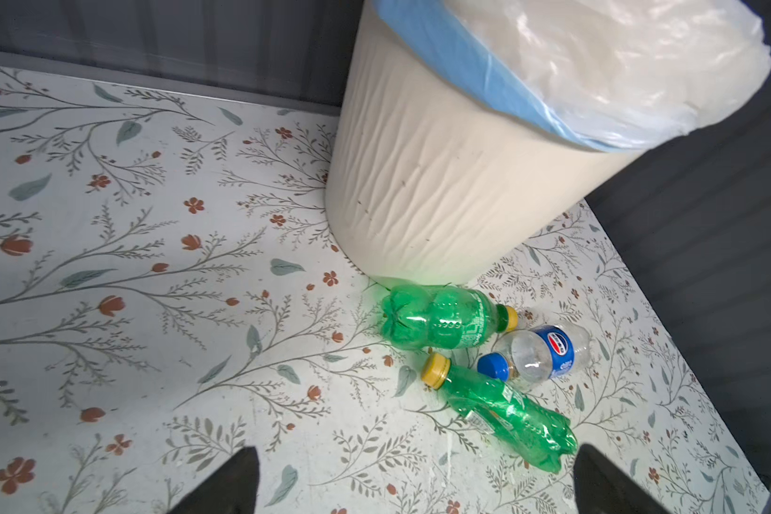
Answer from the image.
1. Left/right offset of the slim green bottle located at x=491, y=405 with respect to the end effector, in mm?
71 mm right
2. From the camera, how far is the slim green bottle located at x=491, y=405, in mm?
285 mm
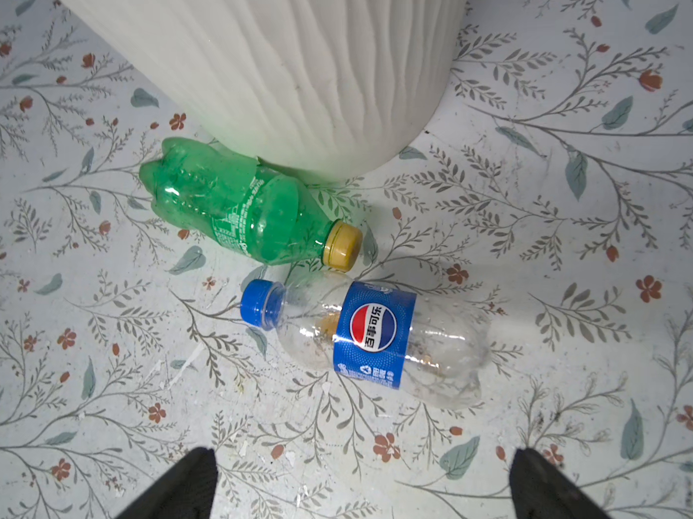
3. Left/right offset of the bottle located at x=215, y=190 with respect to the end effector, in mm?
95 mm left
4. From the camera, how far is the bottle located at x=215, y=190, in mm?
219 mm
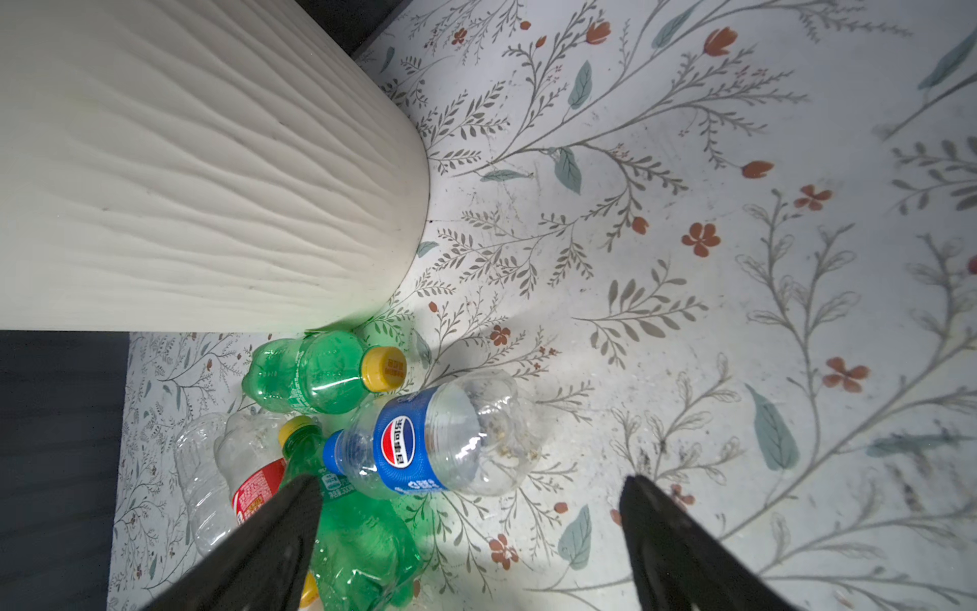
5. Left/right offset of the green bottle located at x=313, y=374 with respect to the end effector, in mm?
112 mm left
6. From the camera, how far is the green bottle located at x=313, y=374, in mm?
250 mm
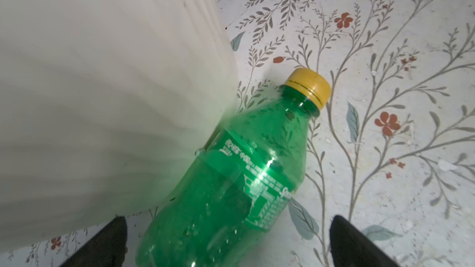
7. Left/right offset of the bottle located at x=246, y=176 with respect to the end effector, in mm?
11 mm right
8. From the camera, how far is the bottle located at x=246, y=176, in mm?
111 mm
